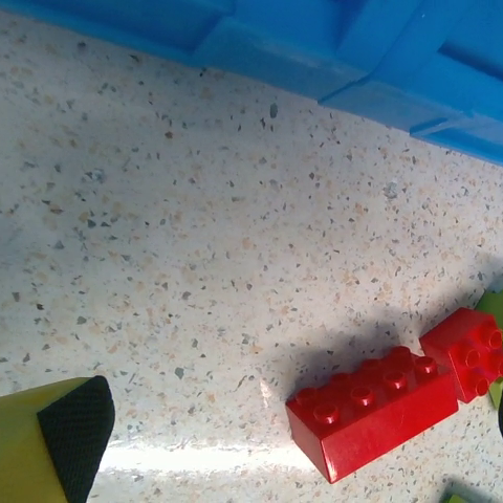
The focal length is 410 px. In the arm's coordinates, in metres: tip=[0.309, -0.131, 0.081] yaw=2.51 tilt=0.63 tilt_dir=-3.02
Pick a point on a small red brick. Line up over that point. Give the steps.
Small red brick: pixel (468, 351)
Where the gripper would land: (221, 331)
Error right in the picture: about 0.105 m
Error up in the picture: about -0.016 m
Picture right, in the arm's axes = (cos(yaw), sin(yaw)) = (cos(2.51), sin(2.51)) = (-0.807, 0.590)
Picture up, in the arm's axes = (-sin(yaw), cos(yaw)) = (-0.590, -0.807)
Move = error right * picture right + error up * picture up = 0.105 * (-0.807, 0.590) + (-0.016) * (-0.590, -0.807) = (-0.075, 0.075) m
Goal = tip + move = (0.309, -0.131) + (-0.075, 0.075) = (0.234, -0.056) m
Length of the move = sqrt((-0.075)^2 + 0.075^2) = 0.106 m
Lined up before the move (within 0.02 m)? 0.106 >= 0.02, so no
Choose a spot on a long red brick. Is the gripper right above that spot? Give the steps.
Long red brick: pixel (374, 409)
Where the gripper would land: (221, 331)
Error right in the picture: about 0.050 m
Error up in the picture: about -0.029 m
Picture right, in the arm's axes = (cos(yaw), sin(yaw)) = (cos(2.51), sin(2.51)) = (-0.807, 0.590)
Picture up, in the arm's axes = (-sin(yaw), cos(yaw)) = (-0.590, -0.807)
Move = error right * picture right + error up * picture up = 0.050 * (-0.807, 0.590) + (-0.029) * (-0.590, -0.807) = (-0.023, 0.053) m
Goal = tip + move = (0.309, -0.131) + (-0.023, 0.053) = (0.286, -0.078) m
Length of the move = sqrt((-0.023)^2 + 0.053^2) = 0.058 m
Lined up (within 0.02 m)? 0.058 >= 0.02, so no
